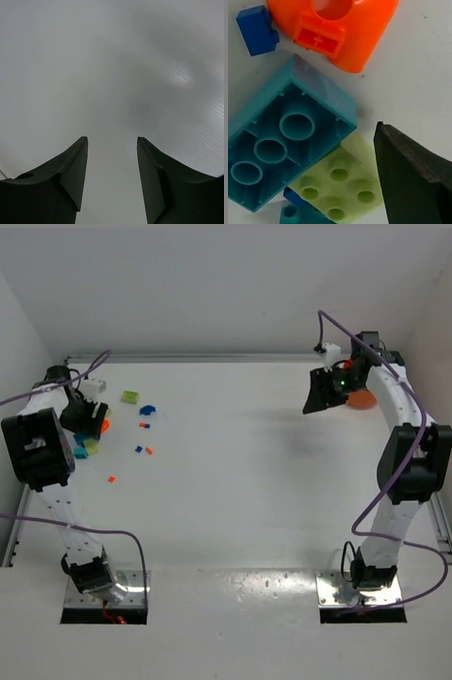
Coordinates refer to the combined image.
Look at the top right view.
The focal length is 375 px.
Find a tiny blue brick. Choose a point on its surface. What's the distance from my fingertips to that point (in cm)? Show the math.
Where the fingertips would meet: pixel (289, 132), depth: about 14.9 cm
Tiny blue brick: pixel (257, 30), depth: about 13.5 cm
Ahead = object depth - fingertip depth = 13.5 - 14.9 = -1.4 cm
Right of the fingertips: about -1.1 cm
Down from the fingertips: about -3.8 cm
Distance = sqrt(ahead^2 + right^2 + down^2) = sqrt((-1.4)^2 + (-1.1)^2 + (-3.8)^2) = 4.2 cm
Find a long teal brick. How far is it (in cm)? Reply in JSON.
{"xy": [278, 143], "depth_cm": 14.0}
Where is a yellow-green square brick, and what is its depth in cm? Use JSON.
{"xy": [344, 189], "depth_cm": 15.5}
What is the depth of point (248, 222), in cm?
20.0
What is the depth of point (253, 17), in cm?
13.2
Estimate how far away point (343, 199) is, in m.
0.16
